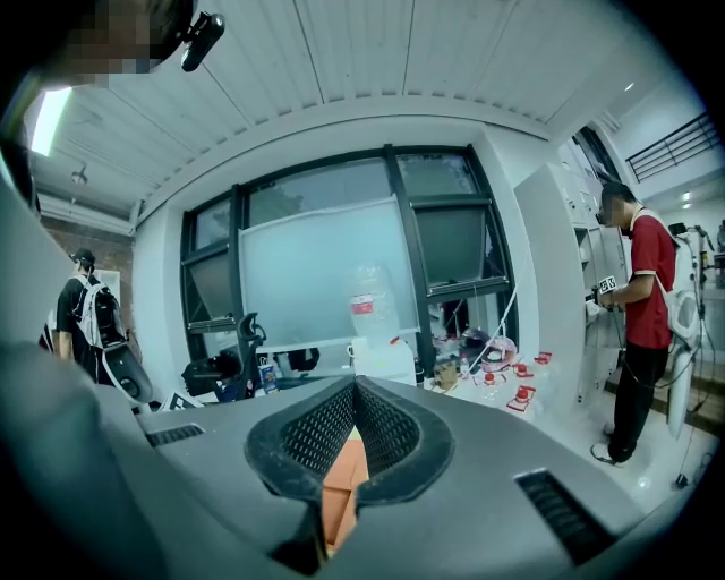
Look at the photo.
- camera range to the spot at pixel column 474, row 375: 3.7 ft
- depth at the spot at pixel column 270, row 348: 4.8 ft
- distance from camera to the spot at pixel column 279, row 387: 4.5 ft
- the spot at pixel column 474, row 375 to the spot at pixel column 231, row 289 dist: 7.3 ft
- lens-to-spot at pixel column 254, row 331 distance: 3.3 ft
